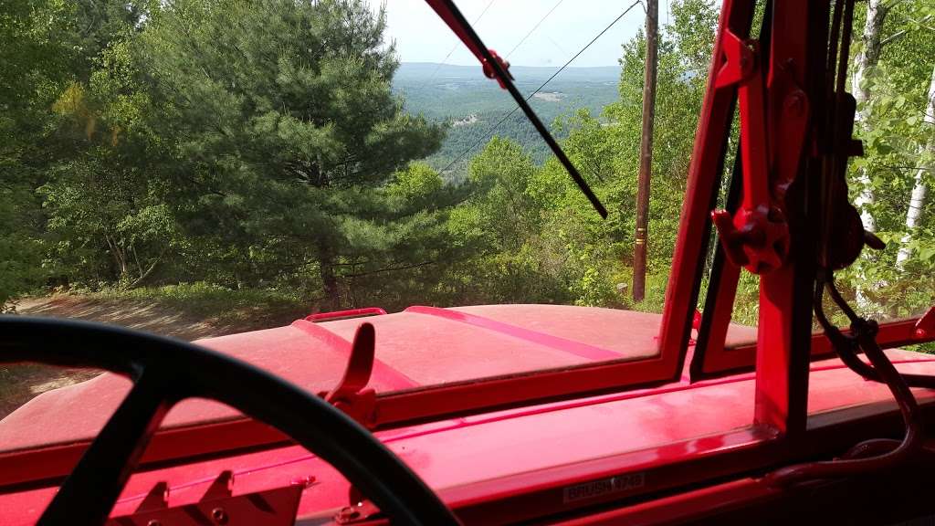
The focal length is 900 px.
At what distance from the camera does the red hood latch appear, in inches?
44.1 inches.
